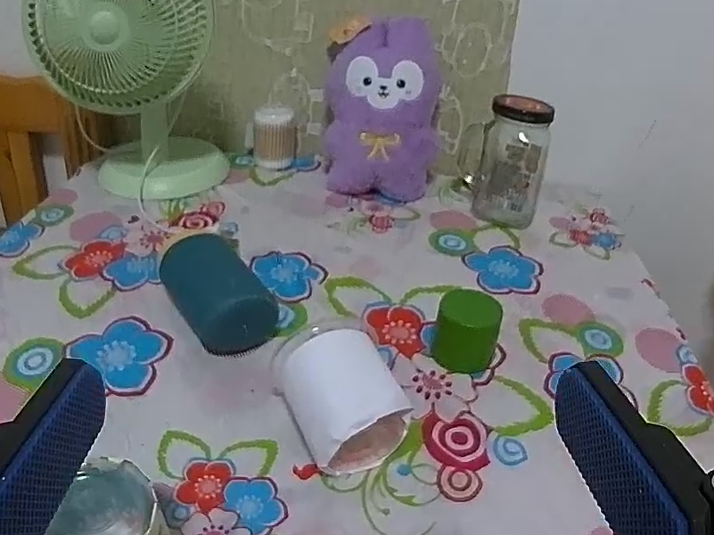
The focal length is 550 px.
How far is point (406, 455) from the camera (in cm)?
32.8
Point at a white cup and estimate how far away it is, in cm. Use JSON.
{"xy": [345, 393], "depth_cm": 30.0}
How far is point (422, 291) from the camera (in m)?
0.498
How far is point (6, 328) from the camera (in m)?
0.402
